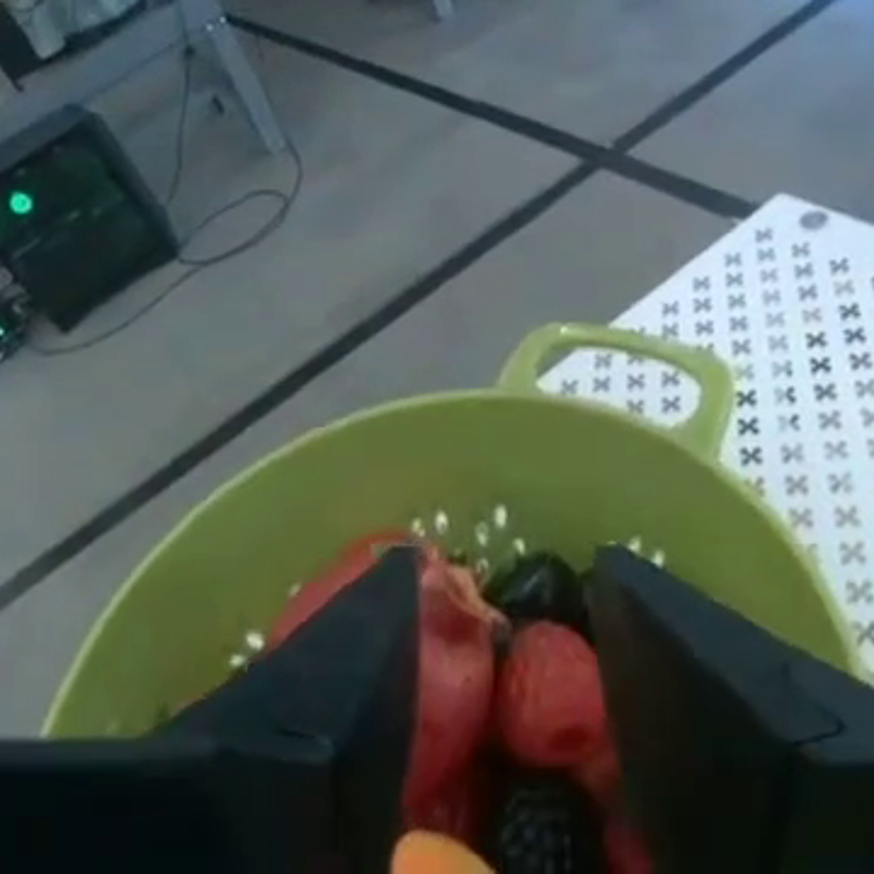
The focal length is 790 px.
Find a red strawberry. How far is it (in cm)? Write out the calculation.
Location: (552, 724)
Endpoints: (551, 622), (551, 765)
Apparent span = 765 - 622 = 143 px
Physical span ≈ 2.5 cm
Depth = focal length × physical span / apparent span = 790 × 2.5 / 143 = 13.8 cm
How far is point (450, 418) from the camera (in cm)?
17.9
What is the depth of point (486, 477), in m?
0.184
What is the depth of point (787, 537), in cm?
13.2
